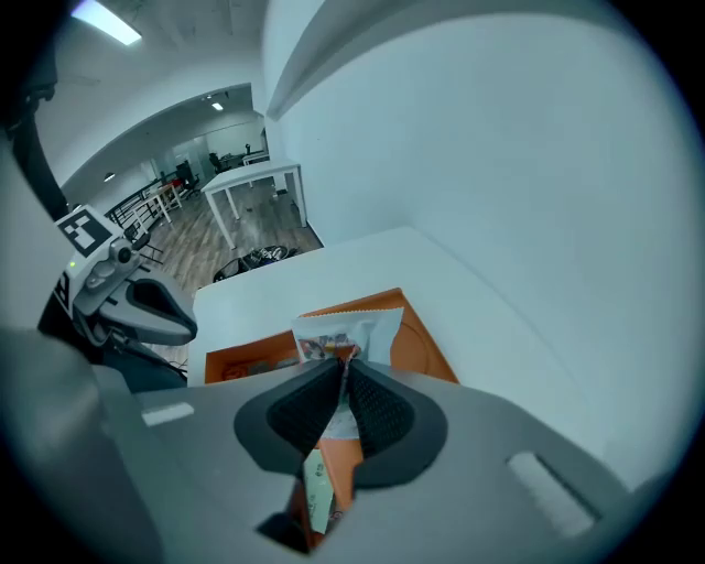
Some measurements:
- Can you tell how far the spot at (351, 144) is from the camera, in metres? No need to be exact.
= 0.60
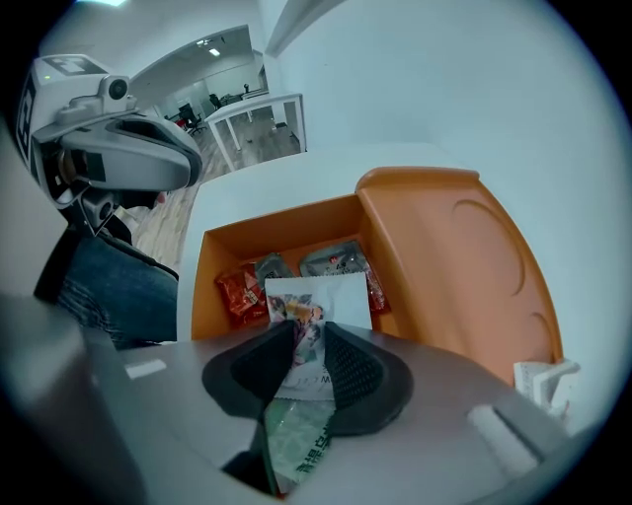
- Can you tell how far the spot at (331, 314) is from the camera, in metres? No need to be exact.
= 0.11
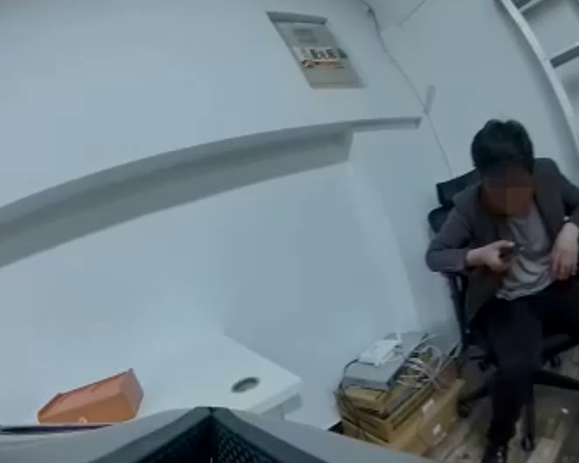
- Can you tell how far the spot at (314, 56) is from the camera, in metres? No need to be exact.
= 1.45
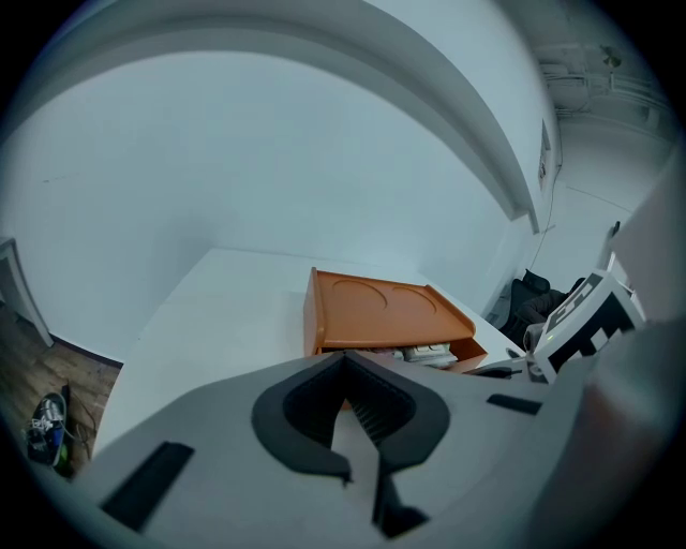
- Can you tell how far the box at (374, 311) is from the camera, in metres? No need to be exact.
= 0.20
